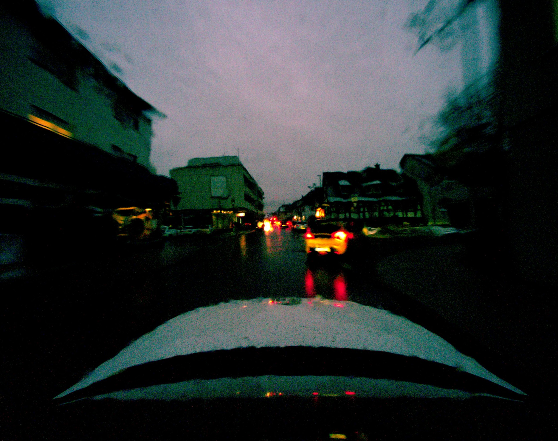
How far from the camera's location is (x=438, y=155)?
526cm

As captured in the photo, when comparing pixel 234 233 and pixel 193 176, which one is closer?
pixel 234 233

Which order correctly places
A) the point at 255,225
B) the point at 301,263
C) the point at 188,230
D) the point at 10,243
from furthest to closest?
the point at 255,225
the point at 188,230
the point at 301,263
the point at 10,243

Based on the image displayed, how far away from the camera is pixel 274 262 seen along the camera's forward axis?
7.68m

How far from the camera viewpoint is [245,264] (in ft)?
24.0

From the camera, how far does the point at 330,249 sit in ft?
24.6

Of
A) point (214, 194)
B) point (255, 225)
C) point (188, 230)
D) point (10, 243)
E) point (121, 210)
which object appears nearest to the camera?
point (10, 243)

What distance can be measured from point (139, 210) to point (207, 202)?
2518cm

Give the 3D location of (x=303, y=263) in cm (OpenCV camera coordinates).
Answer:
(76, 158, 762)

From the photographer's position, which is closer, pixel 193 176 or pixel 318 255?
pixel 318 255

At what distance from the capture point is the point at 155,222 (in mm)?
13337

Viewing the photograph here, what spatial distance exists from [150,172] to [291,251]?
31.2ft

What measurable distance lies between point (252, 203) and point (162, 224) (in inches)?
1517

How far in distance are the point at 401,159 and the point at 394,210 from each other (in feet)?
82.6

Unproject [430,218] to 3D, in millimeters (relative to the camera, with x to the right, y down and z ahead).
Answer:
(18481, -93, 26102)

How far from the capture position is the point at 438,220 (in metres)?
25.5

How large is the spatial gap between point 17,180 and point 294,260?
29.5 ft

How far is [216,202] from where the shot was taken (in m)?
36.4

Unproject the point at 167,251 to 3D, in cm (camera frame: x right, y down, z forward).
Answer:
(-651, 179, 1173)

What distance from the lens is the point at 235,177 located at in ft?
120

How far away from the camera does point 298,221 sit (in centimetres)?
2707

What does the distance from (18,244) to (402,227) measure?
29.1 metres
